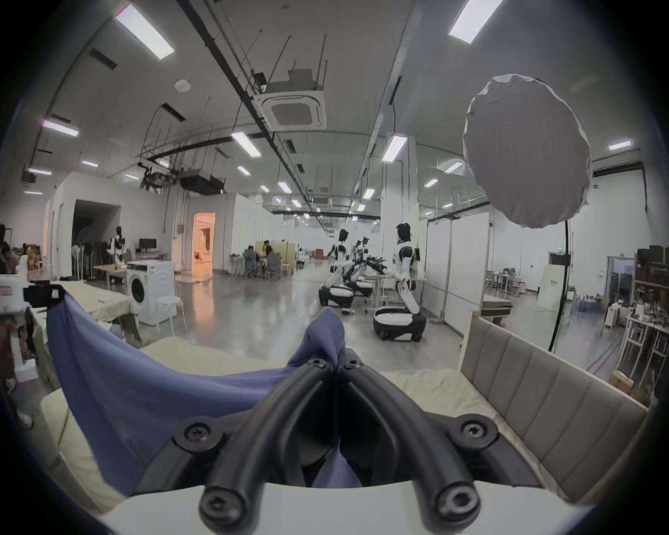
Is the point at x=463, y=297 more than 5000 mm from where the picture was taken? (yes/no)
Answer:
no
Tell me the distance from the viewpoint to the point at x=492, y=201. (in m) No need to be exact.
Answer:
0.94 m
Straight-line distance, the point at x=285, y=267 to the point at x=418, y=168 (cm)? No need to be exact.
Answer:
658 cm
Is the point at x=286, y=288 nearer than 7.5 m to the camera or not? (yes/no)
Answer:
yes
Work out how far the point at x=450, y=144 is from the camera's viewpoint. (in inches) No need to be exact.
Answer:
210 in
